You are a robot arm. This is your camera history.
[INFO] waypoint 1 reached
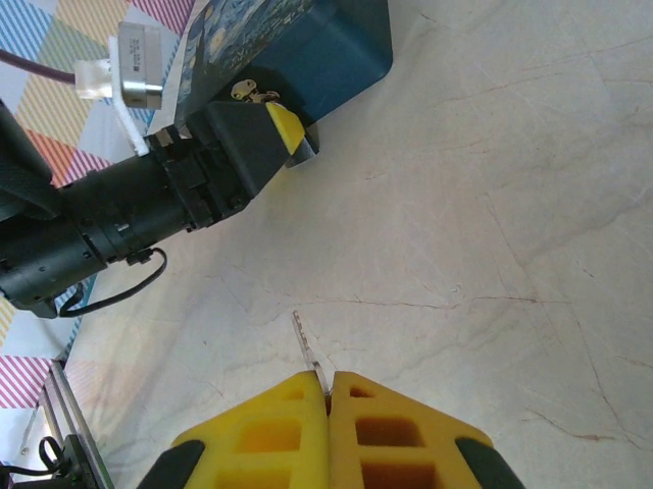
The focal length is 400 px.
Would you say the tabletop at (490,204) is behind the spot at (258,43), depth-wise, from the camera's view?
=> No
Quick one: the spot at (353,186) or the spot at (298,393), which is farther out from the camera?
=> spot at (353,186)
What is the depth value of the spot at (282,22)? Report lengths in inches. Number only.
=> 9.5
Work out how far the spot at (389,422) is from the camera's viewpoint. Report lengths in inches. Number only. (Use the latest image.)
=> 2.8
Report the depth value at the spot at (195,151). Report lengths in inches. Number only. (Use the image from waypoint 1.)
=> 9.0
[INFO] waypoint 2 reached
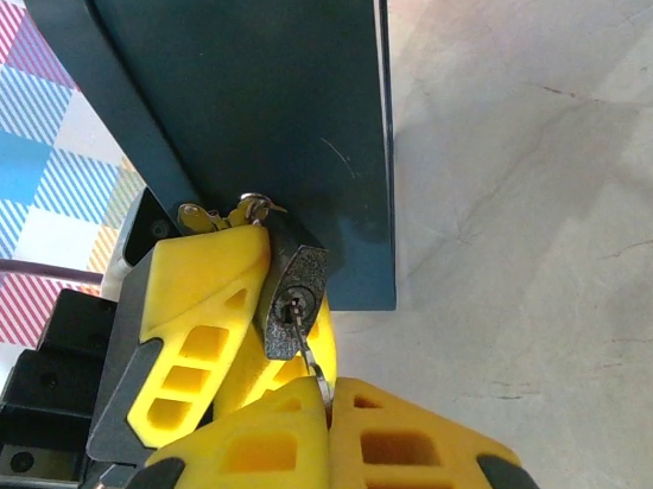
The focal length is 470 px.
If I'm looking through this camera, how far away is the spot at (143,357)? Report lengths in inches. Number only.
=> 4.3
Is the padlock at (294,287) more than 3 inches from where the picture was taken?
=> Yes
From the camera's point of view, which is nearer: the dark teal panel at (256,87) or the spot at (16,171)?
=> dark teal panel at (256,87)
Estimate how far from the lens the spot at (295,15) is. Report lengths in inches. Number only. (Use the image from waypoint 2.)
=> 3.7
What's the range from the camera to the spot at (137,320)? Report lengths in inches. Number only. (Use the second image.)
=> 4.6
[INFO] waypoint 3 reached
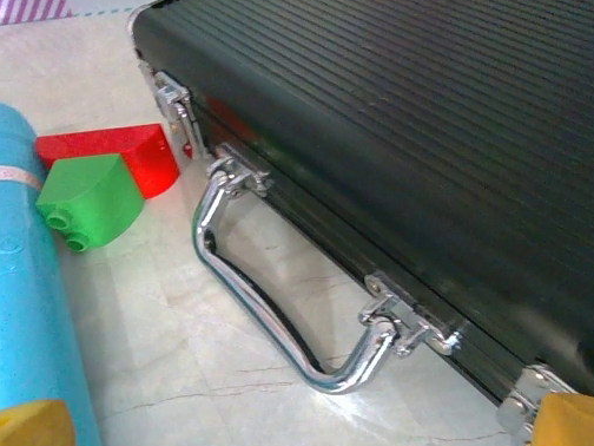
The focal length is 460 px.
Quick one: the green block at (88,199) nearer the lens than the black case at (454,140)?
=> No
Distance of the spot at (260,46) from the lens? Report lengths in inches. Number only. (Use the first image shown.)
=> 10.1
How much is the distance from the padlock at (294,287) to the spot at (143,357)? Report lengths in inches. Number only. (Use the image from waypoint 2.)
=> 1.6
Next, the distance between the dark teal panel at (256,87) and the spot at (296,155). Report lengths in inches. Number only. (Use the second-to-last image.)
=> 0.9
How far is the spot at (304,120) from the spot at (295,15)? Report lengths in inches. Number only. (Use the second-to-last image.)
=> 1.1
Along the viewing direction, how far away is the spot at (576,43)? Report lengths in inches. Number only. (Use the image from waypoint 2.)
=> 6.8
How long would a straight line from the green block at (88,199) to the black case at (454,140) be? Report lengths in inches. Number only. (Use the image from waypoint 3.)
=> 5.9
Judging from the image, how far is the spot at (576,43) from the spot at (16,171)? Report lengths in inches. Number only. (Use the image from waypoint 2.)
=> 26.1
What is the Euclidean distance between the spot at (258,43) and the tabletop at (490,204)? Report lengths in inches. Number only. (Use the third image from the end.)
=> 7.0
